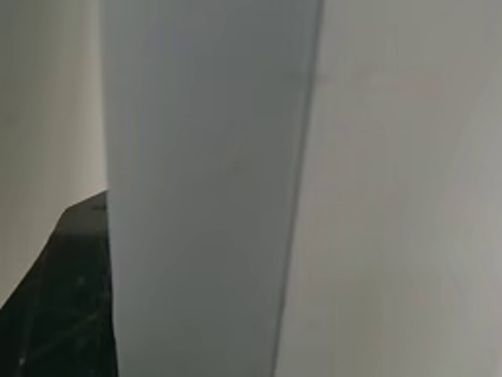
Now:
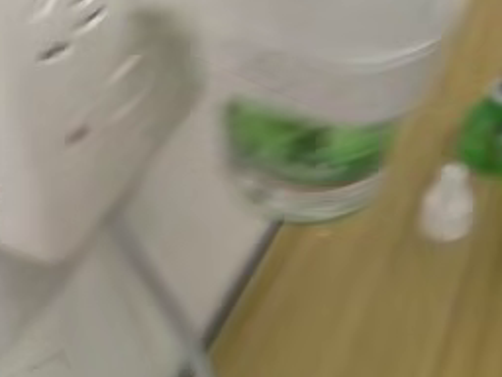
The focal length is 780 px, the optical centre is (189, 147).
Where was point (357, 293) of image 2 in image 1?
out of view
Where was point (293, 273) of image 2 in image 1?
out of view
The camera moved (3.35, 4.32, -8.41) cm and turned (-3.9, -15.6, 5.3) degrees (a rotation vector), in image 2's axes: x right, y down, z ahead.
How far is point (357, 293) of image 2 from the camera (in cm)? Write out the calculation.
Same point in image 1: out of view, so can't triangulate
Estimated depth ≈ 40.3 cm
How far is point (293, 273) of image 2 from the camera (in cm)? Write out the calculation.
Same point in image 1: out of view, so can't triangulate
Estimated depth ≈ 41.7 cm
